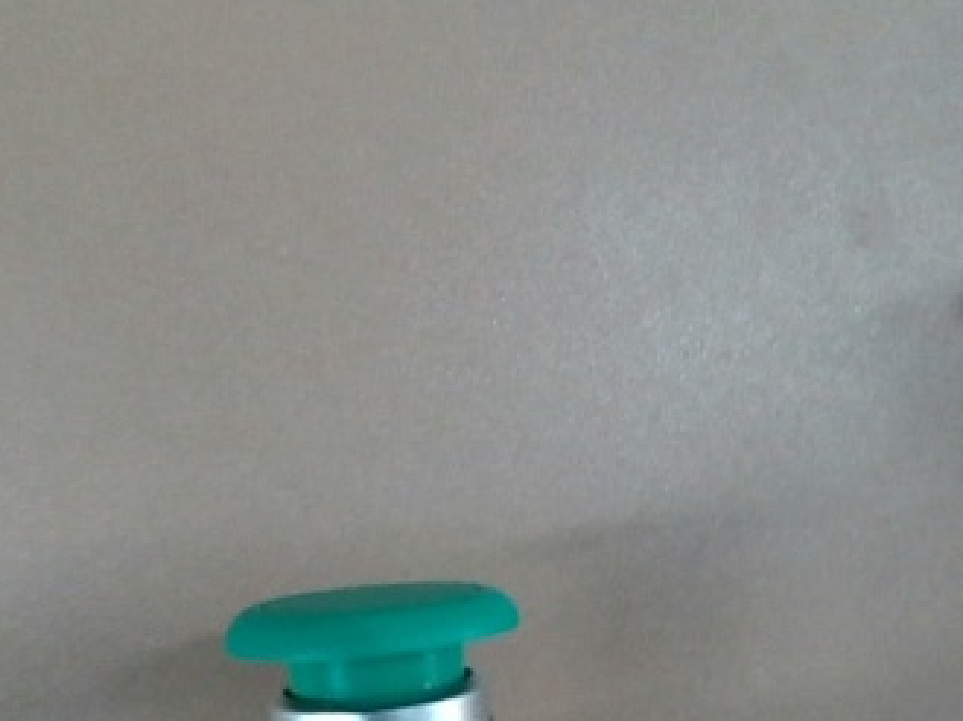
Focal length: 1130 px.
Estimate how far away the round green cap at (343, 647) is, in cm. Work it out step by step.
Physical size ≈ 3.1 cm
Opposite edges: (232, 653), (474, 641)
Apparent size = √((474 − 232)² + (653 − 641)²) = 242 px
Depth = focal length × physical size / apparent size = 1130 × 3.1 / 242 = 14.5 cm
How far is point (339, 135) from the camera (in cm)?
21.4
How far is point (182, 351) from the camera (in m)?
0.22
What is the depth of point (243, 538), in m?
0.22
